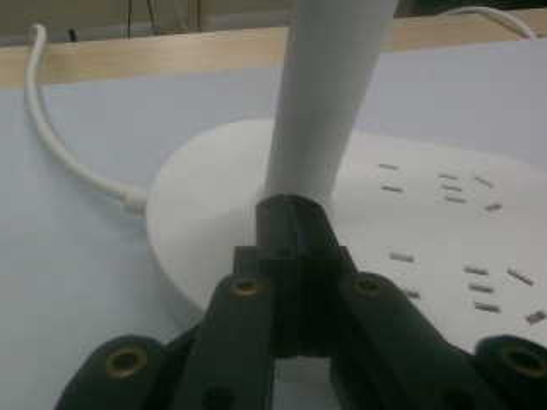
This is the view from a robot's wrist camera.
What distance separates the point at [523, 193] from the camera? approx. 0.152 m
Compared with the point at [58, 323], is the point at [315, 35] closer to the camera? yep
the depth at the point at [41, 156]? approx. 0.172 m
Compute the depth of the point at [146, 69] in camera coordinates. approx. 0.270 m
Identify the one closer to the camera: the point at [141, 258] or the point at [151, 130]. the point at [141, 258]
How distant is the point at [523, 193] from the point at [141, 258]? approx. 0.153 m
